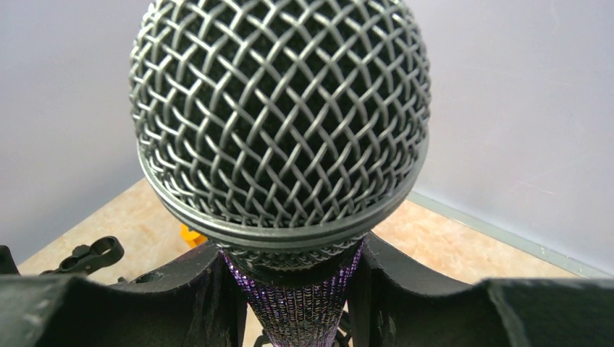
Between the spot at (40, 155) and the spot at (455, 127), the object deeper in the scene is the spot at (40, 155).
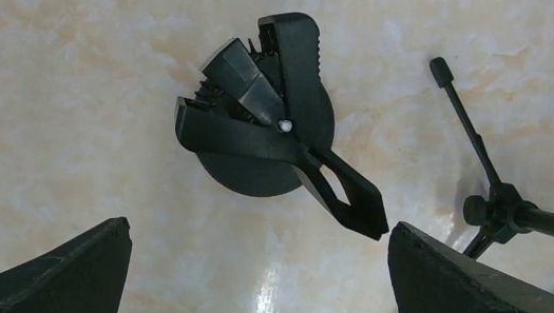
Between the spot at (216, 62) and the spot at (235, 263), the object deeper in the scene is the spot at (235, 263).
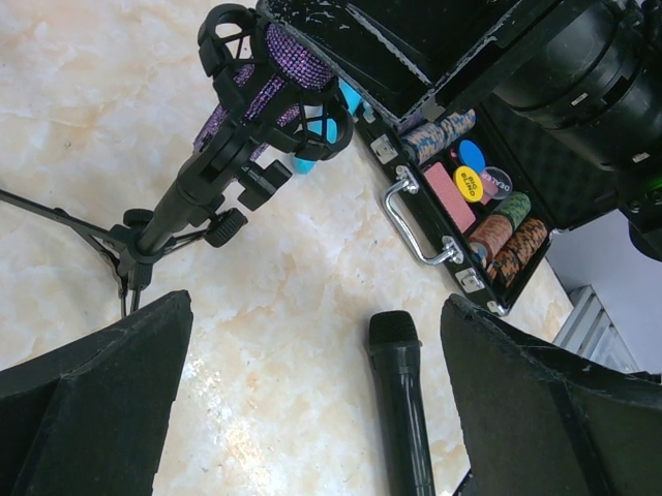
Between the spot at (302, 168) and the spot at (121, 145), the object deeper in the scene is the spot at (302, 168).
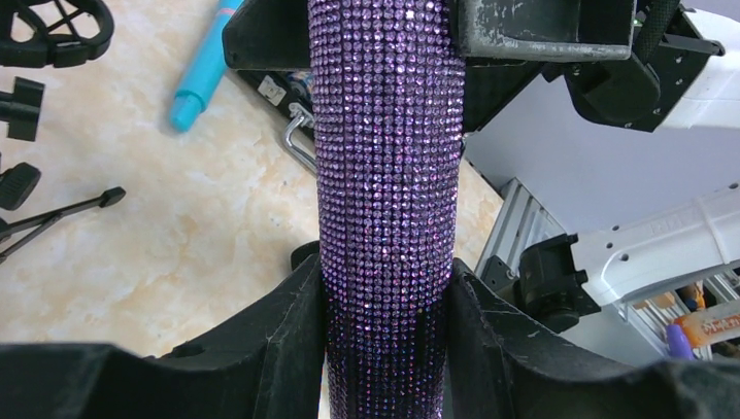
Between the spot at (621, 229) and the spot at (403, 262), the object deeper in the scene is the spot at (621, 229).
